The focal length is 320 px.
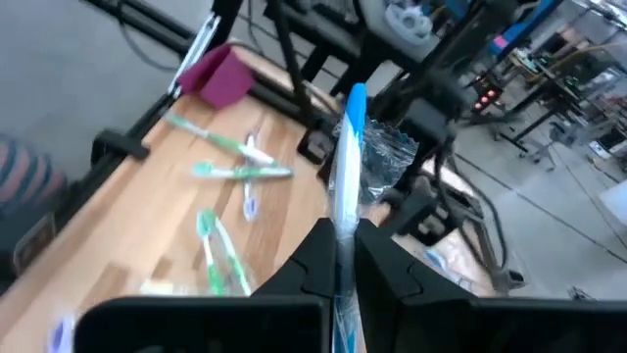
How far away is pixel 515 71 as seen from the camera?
478.2 cm

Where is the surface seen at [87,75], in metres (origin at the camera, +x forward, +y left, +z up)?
(1.528, 1.092, 0.492)

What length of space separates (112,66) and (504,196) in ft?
12.258

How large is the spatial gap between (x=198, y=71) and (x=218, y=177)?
0.607 ft

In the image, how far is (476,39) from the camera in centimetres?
40.4

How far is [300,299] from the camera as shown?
0.036 m

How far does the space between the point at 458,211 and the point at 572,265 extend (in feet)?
13.331

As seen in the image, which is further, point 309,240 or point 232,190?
point 232,190

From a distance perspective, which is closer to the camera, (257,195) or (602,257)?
(257,195)

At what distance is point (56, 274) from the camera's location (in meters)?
0.301

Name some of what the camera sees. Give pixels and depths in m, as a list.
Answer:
- blue-accented toothbrush [345, 176]: 0.105 m

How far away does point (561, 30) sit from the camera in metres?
4.362

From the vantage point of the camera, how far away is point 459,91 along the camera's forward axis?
13.38 inches

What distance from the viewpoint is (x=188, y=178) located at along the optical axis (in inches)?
17.45

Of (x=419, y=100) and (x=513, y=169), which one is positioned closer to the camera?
(x=419, y=100)

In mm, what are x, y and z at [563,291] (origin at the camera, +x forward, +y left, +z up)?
(2864, -2268, -1031)

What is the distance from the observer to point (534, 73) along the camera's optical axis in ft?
15.112

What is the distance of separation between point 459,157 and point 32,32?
361.5 cm
